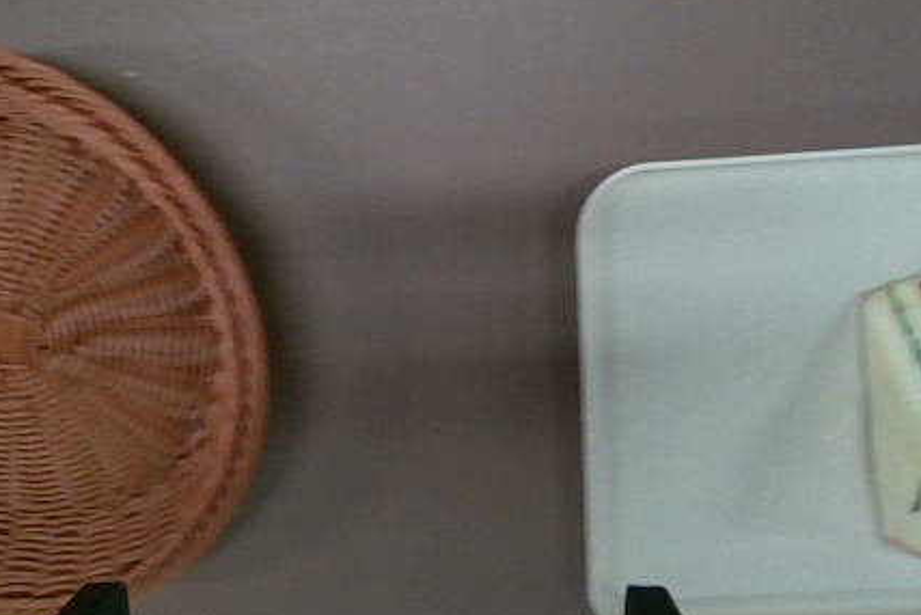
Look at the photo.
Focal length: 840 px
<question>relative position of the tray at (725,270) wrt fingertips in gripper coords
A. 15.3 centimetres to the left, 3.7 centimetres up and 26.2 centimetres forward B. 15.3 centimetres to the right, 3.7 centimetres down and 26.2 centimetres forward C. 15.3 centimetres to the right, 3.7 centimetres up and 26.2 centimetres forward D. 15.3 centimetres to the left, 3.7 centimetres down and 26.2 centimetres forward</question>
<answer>C. 15.3 centimetres to the right, 3.7 centimetres up and 26.2 centimetres forward</answer>
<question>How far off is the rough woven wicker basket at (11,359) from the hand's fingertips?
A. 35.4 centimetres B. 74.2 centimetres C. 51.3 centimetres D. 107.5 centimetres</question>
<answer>A. 35.4 centimetres</answer>
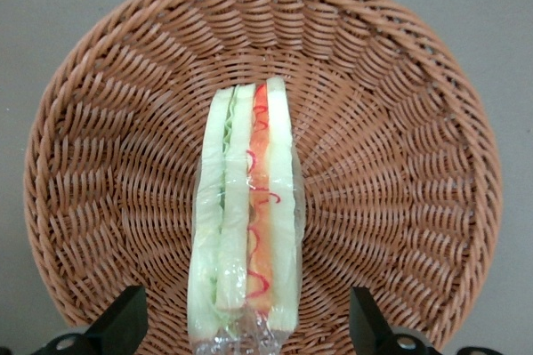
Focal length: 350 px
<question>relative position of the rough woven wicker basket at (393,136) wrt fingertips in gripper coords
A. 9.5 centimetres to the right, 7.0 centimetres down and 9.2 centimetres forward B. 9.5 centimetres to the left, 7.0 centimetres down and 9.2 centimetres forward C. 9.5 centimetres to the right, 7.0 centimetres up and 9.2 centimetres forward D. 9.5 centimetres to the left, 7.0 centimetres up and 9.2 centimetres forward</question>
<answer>C. 9.5 centimetres to the right, 7.0 centimetres up and 9.2 centimetres forward</answer>
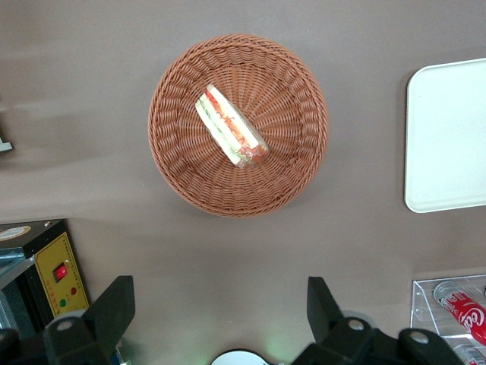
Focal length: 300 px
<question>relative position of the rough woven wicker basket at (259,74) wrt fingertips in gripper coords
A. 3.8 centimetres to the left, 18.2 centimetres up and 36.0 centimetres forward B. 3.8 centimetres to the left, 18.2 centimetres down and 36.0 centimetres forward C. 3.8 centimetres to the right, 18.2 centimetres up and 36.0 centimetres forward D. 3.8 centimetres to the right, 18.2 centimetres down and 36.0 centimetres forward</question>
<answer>C. 3.8 centimetres to the right, 18.2 centimetres up and 36.0 centimetres forward</answer>
